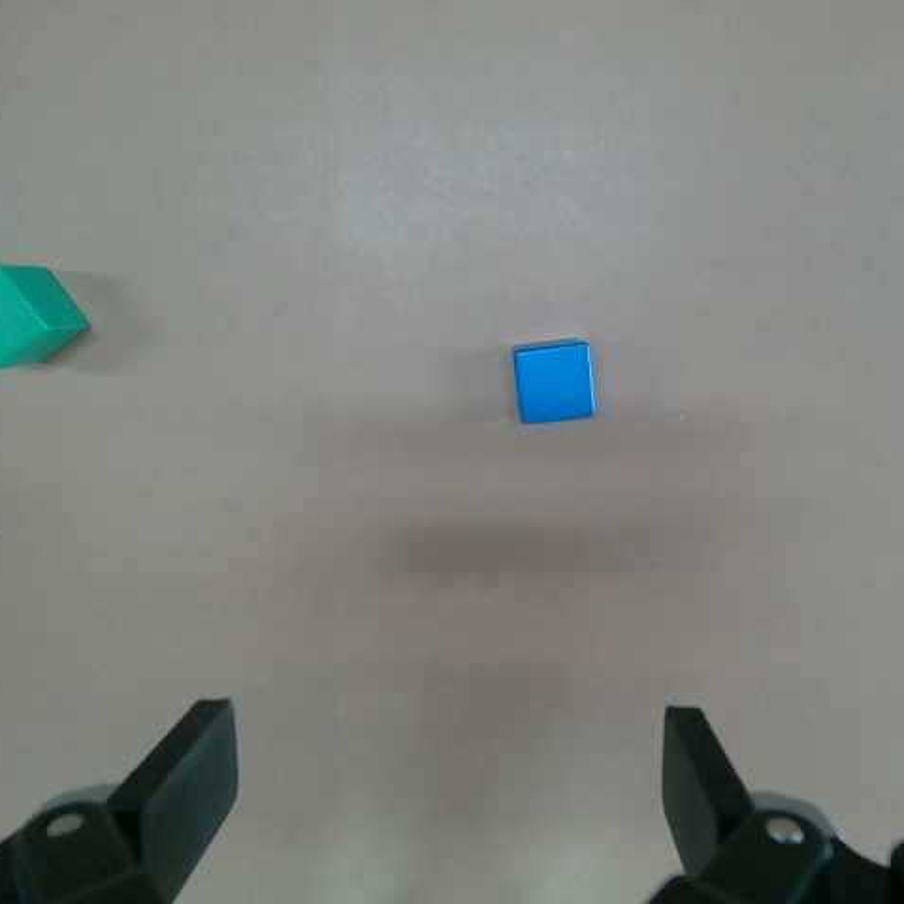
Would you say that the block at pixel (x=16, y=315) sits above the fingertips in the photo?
Yes.

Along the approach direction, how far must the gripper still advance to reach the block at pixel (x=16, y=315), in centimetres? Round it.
Something like 31 centimetres.

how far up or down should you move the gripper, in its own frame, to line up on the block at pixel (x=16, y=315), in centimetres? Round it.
The gripper should go 11 centimetres up.

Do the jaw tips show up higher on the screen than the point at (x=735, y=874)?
Yes.

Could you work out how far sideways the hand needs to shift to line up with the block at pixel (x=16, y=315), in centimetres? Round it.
From here, 30 centimetres to the left.

